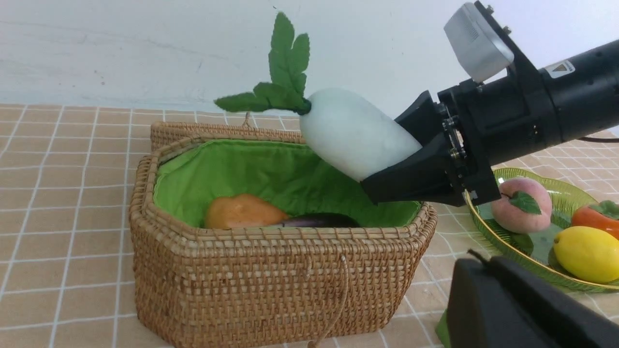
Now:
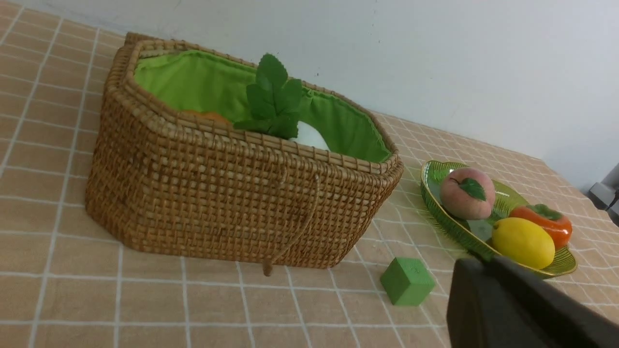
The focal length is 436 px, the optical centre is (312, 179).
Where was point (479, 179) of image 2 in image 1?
[531, 191]
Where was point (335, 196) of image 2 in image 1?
[367, 269]
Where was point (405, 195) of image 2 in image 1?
[453, 218]
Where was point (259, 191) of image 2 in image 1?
[290, 281]
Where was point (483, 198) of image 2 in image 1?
[538, 211]
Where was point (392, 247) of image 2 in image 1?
[445, 288]
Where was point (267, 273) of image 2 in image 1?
out of view
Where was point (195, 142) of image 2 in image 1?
[217, 255]
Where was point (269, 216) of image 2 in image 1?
[305, 300]
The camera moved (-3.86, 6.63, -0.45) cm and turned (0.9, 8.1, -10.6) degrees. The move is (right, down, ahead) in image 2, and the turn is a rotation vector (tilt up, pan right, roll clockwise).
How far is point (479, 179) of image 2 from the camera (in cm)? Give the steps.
In image 1: (531, 191)
Lens distortion: small
With the camera's turn undone = (531, 191) rotated by (-0.9, -8.1, 10.6) degrees = (453, 229)
Disparity in y = 229 - 179 = 50 px
Pixels from centre = 229 - 179 = 50 px
Depth = (focal length * move down - pixels from centre * move ahead) / disparity = (436 * 6.63 - 50 * (-0.45)) / 50 = (2890.68 - (-22.5)) / 50 = 2913.18 / 50 = 58.3 cm
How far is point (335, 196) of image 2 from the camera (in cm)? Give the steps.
In image 1: (367, 269)
Lens distortion: small
With the camera's turn undone = (367, 269) rotated by (-0.9, -8.1, 10.6) degrees = (287, 279)
Disparity in y = 279 - 196 = 83 px
Pixels from centre = 279 - 179 = 100 px
Depth = (focal length * move down - pixels from centre * move ahead) / disparity = (436 * 6.63 - 100 * (-0.45)) / 83 = (2890.68 - (-45)) / 83 = 2935.68 / 83 = 35.4 cm
